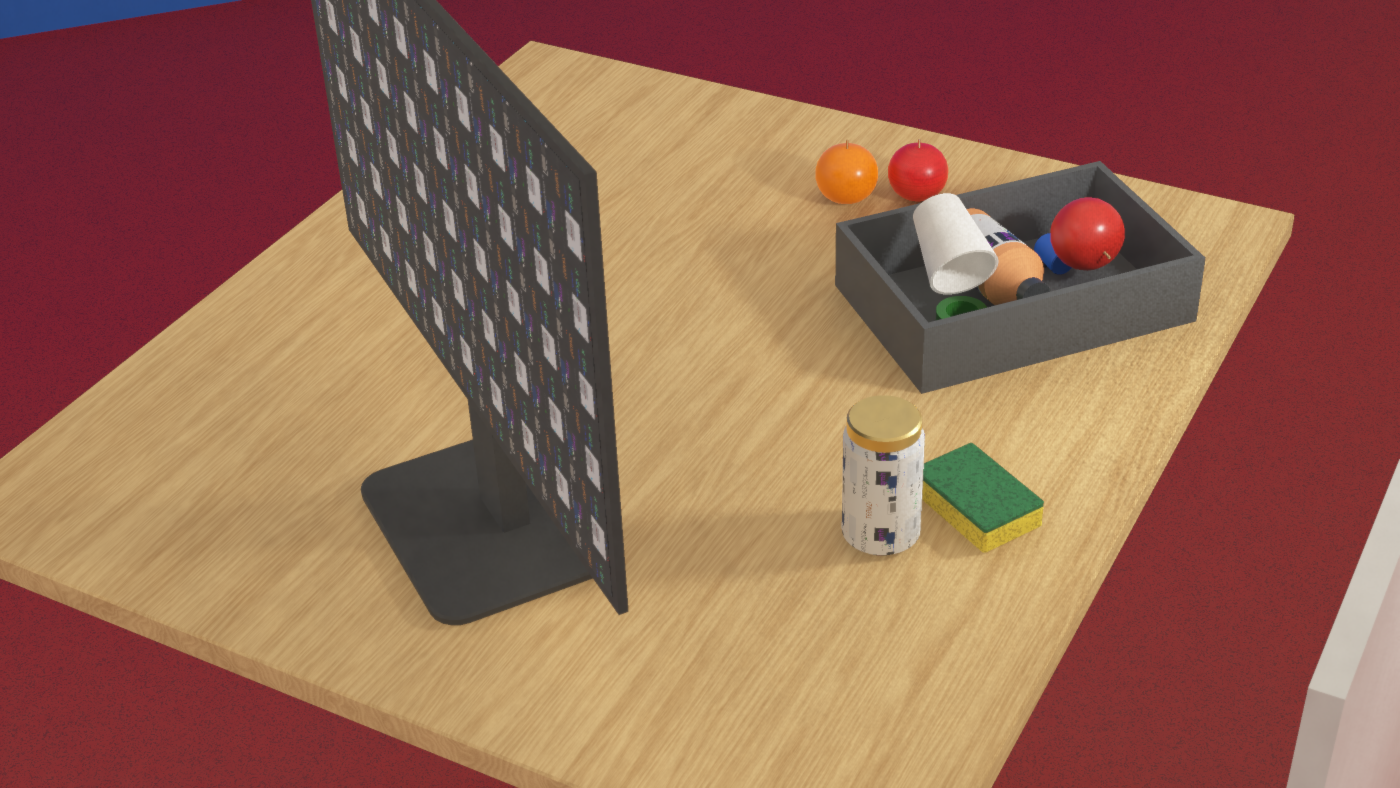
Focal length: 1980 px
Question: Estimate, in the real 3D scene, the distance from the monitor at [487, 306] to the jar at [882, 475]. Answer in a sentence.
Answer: The actual distance between the monitor at [487, 306] and the jar at [882, 475] is close to 0.4 metres.

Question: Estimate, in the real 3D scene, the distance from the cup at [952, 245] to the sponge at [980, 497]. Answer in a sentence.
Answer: The actual distance between the cup at [952, 245] and the sponge at [980, 497] is close to 0.3 metres.

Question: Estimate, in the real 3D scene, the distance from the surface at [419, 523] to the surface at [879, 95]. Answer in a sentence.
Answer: The actual distance between the surface at [419, 523] and the surface at [879, 95] is close to 2.3 metres.

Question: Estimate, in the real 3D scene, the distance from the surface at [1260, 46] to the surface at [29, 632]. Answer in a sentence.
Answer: The actual distance between the surface at [1260, 46] and the surface at [29, 632] is close to 2.6 metres.

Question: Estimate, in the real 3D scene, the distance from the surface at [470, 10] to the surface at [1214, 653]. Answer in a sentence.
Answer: The actual distance between the surface at [470, 10] and the surface at [1214, 653] is close to 2.3 metres.

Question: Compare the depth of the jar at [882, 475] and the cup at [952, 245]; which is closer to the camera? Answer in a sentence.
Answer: From the camera's viewpoint, the closer of the jar at [882, 475] and the cup at [952, 245] is the jar.

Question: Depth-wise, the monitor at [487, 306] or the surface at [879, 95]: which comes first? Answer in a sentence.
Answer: Of the two, the monitor at [487, 306] and the surface at [879, 95], the one nearest the camera is the monitor at [487, 306].

